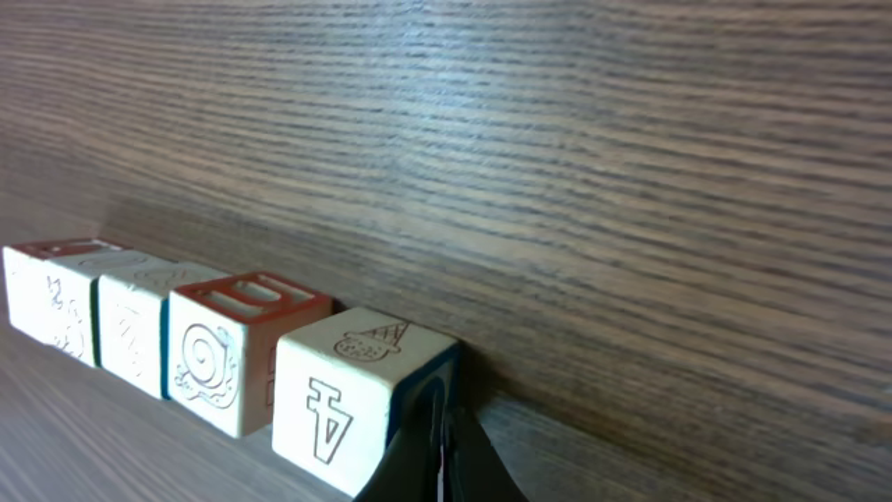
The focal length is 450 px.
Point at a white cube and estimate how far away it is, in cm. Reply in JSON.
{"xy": [364, 360], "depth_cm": 9.3}
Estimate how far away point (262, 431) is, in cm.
15.0
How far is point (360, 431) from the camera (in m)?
0.09
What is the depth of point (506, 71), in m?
0.10
